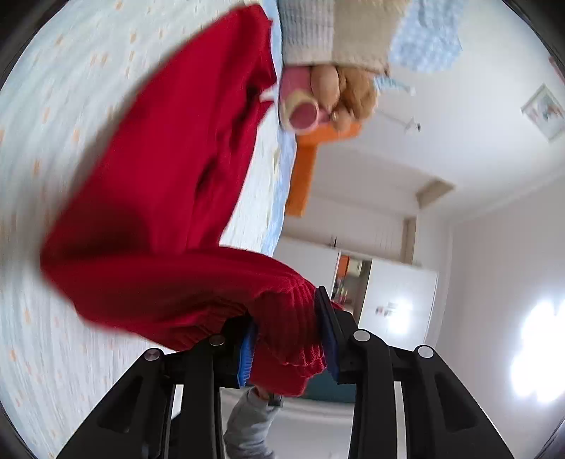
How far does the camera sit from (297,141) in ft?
3.686

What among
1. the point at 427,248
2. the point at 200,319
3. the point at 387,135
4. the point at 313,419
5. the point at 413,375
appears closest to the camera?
the point at 413,375

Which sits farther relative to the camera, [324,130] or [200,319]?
[324,130]

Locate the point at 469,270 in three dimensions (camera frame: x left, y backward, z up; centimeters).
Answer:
(-195.1, -165.7, -29.4)

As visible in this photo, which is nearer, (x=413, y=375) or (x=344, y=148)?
(x=413, y=375)

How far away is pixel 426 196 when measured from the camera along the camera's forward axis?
2028 mm

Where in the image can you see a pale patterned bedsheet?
(53, 106)

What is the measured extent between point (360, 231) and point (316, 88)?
197.9cm

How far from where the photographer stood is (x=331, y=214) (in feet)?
7.997

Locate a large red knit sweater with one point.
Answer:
(169, 183)

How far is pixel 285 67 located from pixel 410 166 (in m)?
1.453

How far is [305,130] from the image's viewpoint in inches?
30.78

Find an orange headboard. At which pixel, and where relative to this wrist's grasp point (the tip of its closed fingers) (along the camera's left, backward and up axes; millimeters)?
[303, 169], offset (-107, -1021, 441)

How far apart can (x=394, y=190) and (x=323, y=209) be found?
0.893 metres

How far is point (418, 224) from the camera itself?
2129 millimetres

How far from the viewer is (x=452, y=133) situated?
995mm

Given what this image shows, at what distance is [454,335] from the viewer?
1582mm

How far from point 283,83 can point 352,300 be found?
1916mm

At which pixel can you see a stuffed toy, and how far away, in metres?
(339, 95), 0.617 metres

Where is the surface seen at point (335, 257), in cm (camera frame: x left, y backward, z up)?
(-47.3, -198.0, -13.8)

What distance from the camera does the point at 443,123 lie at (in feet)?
3.134
